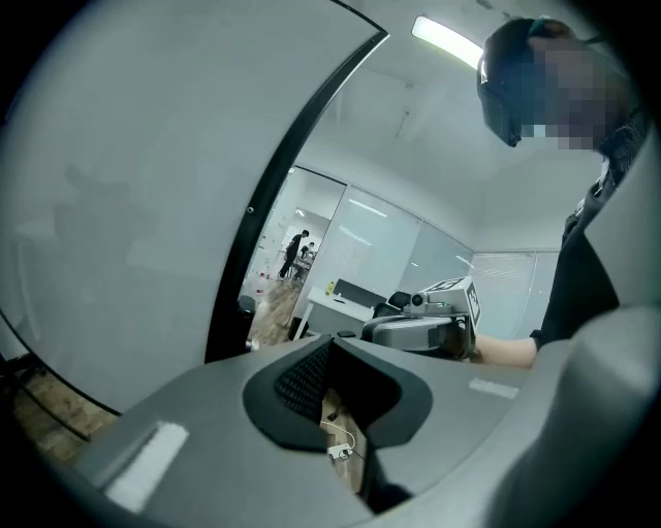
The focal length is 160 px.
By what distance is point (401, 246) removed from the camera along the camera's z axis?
2324mm

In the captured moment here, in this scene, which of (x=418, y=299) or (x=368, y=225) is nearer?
(x=418, y=299)

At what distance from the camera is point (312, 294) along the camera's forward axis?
1.853 meters

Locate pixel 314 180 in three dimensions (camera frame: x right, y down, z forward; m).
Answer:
(-0.271, -1.409, 2.510)

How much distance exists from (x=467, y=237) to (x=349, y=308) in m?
2.506

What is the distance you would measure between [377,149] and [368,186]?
73.8 cm

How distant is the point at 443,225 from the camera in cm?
229.2

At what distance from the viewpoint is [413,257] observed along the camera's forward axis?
2335 mm

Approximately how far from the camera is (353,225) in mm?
2303

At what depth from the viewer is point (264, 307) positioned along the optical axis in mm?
2500

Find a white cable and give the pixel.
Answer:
(347, 432)

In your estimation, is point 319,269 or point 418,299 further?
point 319,269

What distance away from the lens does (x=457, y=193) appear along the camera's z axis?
224.3cm

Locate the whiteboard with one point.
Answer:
[134,205]

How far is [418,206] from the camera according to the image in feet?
7.514

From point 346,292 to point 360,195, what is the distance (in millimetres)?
1514

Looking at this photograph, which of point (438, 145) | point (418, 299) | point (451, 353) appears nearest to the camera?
point (451, 353)

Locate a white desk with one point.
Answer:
(347, 299)

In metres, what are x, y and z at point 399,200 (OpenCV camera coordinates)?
(1.105, -0.994, 2.291)

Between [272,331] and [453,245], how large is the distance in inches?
127.16
